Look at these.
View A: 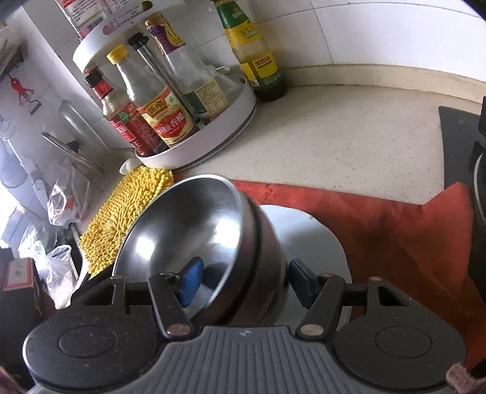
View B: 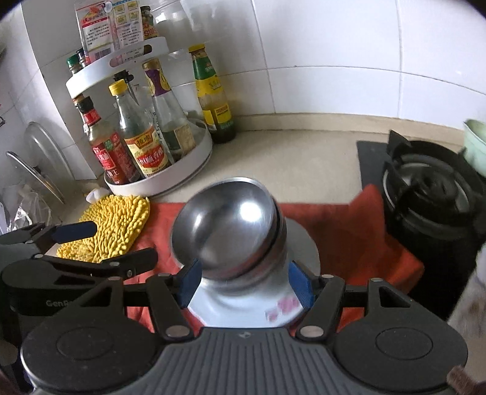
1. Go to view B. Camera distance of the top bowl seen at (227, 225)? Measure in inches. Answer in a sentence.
It's roughly 9.7 inches from the lens.
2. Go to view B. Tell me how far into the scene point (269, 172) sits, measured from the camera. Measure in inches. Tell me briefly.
17.5 inches from the camera.
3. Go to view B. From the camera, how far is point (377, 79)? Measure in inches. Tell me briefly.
15.7 inches, roughly.
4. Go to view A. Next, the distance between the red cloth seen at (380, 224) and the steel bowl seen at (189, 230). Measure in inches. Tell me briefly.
6.8 inches
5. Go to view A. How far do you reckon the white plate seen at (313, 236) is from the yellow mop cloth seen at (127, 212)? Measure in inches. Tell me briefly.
About 13.5 inches apart.
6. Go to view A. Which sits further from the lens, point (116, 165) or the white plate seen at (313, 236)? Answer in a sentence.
Point (116, 165) is farther.
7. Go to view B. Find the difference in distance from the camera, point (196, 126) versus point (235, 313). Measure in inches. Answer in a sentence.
It's 11.8 inches deeper.
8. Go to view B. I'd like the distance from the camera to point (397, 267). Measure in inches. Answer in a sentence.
It's about 8.6 inches away.
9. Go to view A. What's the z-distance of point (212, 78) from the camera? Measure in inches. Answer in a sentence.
Its depth is about 12.7 inches.
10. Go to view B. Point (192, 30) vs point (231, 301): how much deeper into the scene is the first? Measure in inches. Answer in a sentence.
Point (192, 30) is farther by 7.6 inches.
